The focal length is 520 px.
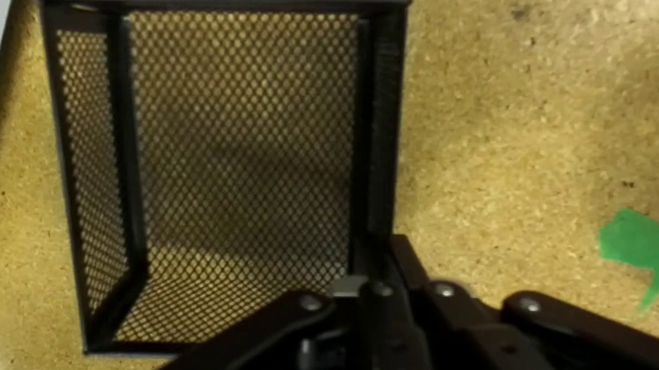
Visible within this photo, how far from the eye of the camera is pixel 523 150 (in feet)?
0.648

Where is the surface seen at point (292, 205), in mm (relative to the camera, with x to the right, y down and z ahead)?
(-16, 9, 219)

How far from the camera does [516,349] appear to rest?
3.86 inches

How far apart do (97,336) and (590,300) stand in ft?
0.628

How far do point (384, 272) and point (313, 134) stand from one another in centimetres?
8.2

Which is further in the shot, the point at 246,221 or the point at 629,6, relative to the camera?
the point at 246,221

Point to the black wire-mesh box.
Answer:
(243, 126)

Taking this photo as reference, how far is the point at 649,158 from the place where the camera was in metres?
0.192

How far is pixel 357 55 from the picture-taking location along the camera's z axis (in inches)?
7.75

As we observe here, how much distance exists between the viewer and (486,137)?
199 mm

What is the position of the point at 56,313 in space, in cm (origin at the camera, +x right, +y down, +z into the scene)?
(-14.4, 6.8, 26.0)

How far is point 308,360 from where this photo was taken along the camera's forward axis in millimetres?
119

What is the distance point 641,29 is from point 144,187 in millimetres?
195

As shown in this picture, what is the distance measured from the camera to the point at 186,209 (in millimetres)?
224

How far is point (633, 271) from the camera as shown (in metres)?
0.203

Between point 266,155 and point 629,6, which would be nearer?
point 629,6
